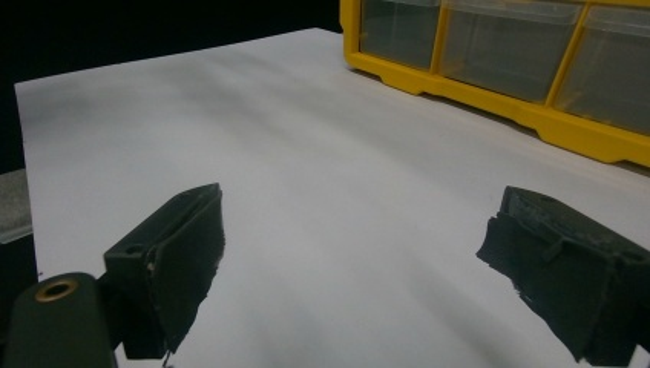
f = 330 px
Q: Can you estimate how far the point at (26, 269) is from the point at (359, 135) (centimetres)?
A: 26.2
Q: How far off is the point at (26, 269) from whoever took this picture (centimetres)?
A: 20.6
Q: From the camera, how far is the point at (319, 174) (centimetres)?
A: 26.5
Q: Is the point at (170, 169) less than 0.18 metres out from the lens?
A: no
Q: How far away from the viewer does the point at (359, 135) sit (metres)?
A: 0.313
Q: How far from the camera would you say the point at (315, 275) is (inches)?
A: 7.3
